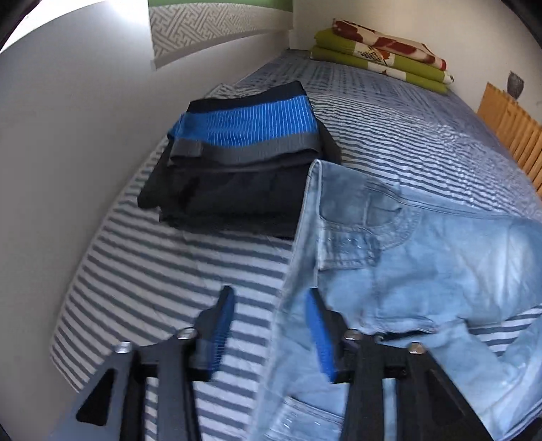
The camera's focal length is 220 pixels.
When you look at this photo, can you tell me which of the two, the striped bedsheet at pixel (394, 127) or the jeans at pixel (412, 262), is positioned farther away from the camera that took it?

striped bedsheet

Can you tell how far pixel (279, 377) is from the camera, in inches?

8.3

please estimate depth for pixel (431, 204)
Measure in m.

0.341

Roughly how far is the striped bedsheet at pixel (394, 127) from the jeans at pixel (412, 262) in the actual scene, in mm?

481

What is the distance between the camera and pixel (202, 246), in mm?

330

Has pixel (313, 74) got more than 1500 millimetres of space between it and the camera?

No

